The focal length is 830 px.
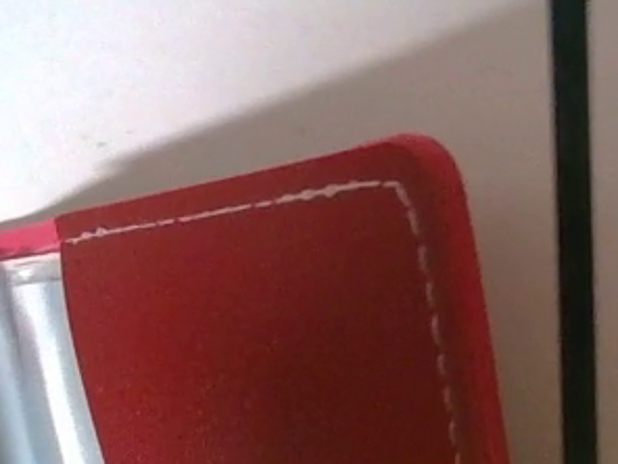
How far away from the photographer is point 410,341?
82mm

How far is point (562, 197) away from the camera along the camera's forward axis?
84 millimetres

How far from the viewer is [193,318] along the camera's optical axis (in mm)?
97

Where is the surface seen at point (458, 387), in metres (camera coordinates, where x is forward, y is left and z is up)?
(0.080, -0.015, -0.015)

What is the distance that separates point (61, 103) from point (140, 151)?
1.4 cm

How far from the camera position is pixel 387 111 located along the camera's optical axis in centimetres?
9.2

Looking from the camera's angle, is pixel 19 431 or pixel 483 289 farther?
pixel 19 431

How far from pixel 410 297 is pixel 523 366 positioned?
0.018 meters

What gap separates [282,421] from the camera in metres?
0.092

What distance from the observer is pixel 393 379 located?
0.083m

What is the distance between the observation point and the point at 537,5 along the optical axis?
8.3cm

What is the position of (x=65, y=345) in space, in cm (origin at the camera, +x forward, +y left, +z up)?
(11.1, 3.2, -1.5)

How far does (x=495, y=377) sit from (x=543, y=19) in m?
0.036

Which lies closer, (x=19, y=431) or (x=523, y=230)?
(x=523, y=230)

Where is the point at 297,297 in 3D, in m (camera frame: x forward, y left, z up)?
(0.088, 0.001, -0.007)

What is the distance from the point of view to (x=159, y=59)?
105 millimetres

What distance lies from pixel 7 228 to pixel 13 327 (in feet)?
0.051

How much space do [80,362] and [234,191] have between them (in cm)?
3.5

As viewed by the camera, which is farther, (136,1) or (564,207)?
(136,1)

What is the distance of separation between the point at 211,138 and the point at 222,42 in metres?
0.011

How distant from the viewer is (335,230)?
85 mm
